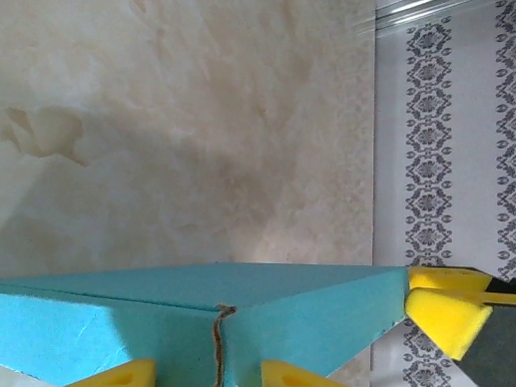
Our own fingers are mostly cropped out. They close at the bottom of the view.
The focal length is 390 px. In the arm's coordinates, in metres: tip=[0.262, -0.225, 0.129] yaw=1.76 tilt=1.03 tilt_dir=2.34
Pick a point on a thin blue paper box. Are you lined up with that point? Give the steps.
Thin blue paper box: pixel (208, 321)
Where the gripper would land, going straight down: (206, 380)
Error right in the picture ≈ -0.008 m
Error up in the picture ≈ 0.016 m
Picture right, in the arm's axes = (cos(yaw), sin(yaw)) = (cos(1.76), sin(1.76)) = (-0.188, 0.982)
Picture up, in the arm's axes = (-sin(yaw), cos(yaw)) = (-0.982, -0.188)
Move = error right · picture right + error up · picture up = -0.008 · (-0.188, 0.982) + 0.016 · (-0.982, -0.188) = (-0.014, -0.011) m
Goal = tip + move = (0.262, -0.225) + (-0.014, -0.011) = (0.248, -0.236) m
Length of the move = √((-0.014)² + (-0.011)²) = 0.018 m
Lined up (within 0.02 m)? 0.018 < 0.02, so yes
